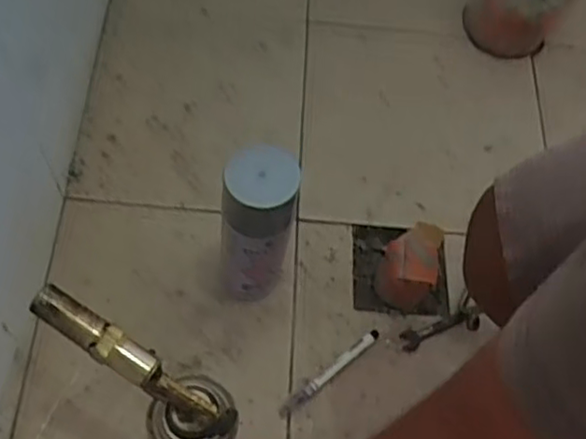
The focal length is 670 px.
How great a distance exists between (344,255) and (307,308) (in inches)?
3.06

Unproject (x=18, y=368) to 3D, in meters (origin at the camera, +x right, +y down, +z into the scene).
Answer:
(-0.268, 0.146, 0.636)

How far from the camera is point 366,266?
74.7cm

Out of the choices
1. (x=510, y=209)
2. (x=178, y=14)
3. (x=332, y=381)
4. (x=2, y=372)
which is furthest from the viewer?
(x=178, y=14)

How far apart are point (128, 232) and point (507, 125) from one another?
608mm

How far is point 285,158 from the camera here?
0.560 meters

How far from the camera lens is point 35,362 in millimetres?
660

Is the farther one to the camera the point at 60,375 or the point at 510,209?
the point at 60,375

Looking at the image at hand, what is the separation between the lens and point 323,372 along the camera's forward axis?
66.5 cm

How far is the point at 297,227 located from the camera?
2.501 ft

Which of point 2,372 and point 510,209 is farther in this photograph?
point 2,372

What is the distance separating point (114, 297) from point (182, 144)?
0.213 meters

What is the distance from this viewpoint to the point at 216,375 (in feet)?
2.191

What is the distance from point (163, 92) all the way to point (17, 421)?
420mm

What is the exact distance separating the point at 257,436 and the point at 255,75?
447 mm

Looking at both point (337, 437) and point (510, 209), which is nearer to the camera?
point (510, 209)

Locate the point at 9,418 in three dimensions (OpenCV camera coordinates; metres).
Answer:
(-0.260, 0.183, 0.598)

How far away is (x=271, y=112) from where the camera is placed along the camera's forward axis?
34.04 inches

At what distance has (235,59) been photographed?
864 millimetres

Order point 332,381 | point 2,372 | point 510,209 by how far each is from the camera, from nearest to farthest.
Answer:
point 510,209
point 2,372
point 332,381

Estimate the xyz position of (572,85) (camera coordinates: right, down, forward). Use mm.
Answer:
(432, -208, 1059)

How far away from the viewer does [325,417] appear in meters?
0.650

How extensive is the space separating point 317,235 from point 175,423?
33.8 centimetres
